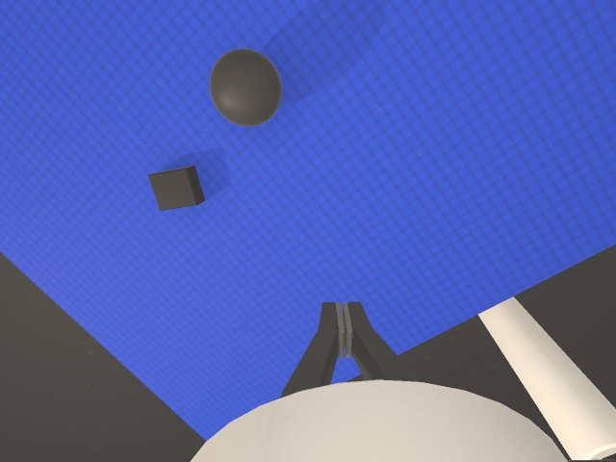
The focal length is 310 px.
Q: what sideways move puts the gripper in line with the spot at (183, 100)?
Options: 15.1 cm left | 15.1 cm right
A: 15.1 cm left
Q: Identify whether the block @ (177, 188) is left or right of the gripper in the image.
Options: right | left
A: left
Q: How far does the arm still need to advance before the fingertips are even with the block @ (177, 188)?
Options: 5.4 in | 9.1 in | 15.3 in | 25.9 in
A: 9.1 in
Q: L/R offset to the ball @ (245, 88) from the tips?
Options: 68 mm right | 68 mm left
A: 68 mm left
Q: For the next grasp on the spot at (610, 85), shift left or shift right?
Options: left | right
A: right
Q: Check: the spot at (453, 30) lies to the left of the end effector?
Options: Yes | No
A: No
